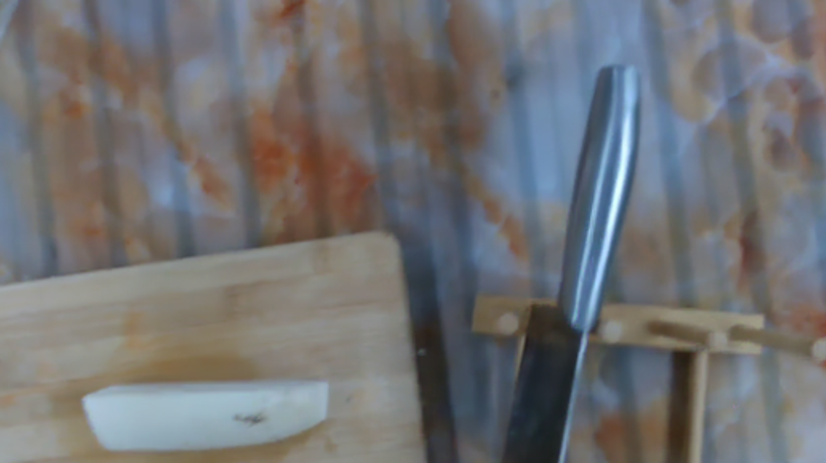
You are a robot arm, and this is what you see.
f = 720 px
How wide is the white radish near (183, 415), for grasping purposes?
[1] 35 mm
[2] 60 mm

1

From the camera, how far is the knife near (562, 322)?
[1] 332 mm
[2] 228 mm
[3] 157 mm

1

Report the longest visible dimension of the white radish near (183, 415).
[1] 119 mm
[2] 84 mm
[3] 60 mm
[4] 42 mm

1

